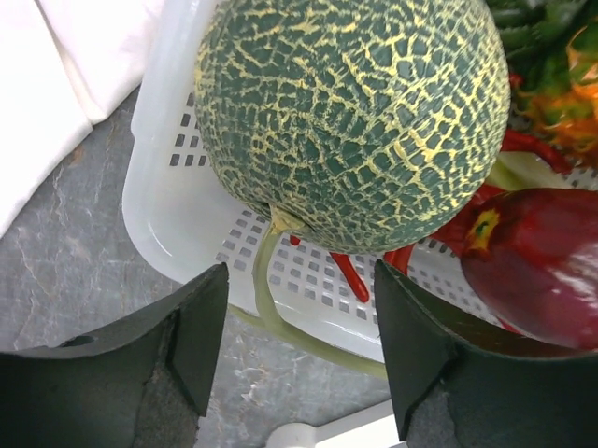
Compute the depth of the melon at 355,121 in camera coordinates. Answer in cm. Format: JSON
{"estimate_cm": 9.8}
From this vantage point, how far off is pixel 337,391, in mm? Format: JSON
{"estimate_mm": 325}
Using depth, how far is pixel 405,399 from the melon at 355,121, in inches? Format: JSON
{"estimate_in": 3.1}
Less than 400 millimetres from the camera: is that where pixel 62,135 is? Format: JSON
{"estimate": true}
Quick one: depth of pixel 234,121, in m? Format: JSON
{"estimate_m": 0.111}
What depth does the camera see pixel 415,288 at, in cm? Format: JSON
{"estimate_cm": 11.2}
